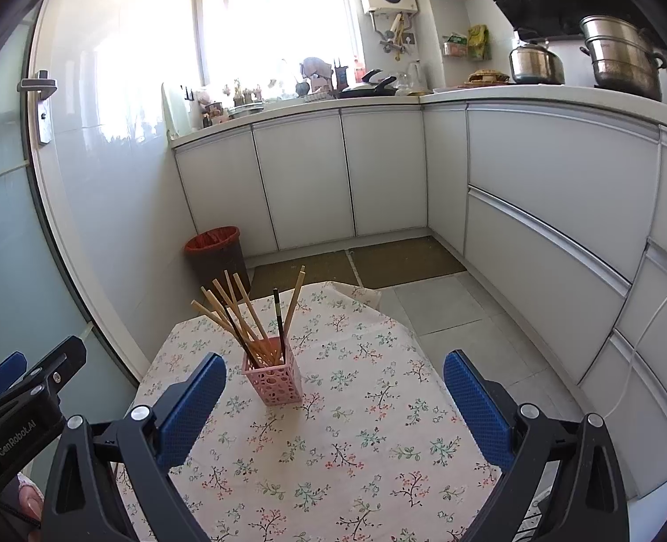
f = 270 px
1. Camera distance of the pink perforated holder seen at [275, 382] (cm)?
39.8
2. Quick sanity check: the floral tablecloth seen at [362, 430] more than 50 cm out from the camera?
Nope.
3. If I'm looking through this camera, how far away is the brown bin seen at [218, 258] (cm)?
105.7
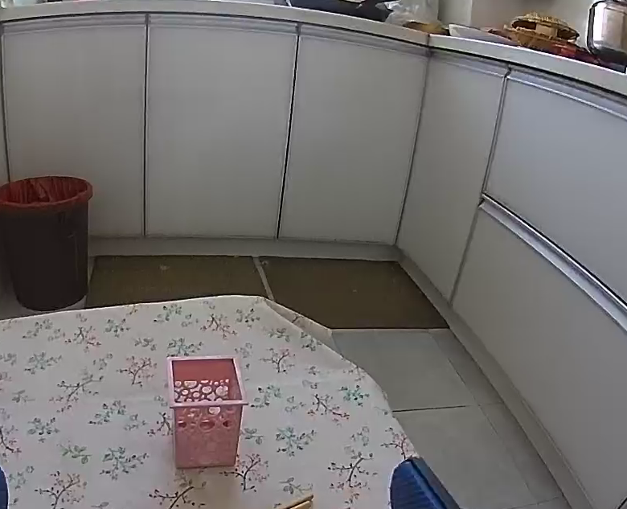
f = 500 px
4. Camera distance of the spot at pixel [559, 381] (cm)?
90.0
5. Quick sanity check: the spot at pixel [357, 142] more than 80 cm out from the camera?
Yep.
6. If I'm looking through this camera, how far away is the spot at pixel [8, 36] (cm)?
105.1
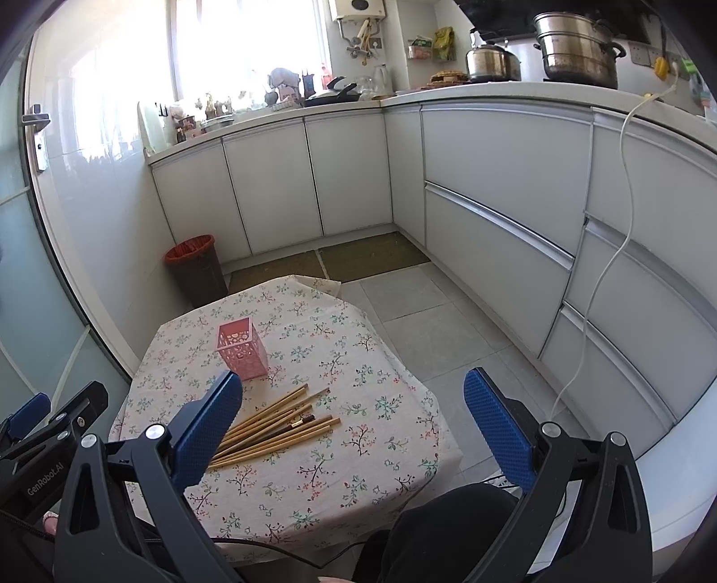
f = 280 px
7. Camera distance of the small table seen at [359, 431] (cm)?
40.5
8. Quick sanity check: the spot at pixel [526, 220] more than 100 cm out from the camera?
Nope.
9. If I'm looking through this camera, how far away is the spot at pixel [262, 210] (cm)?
130.6
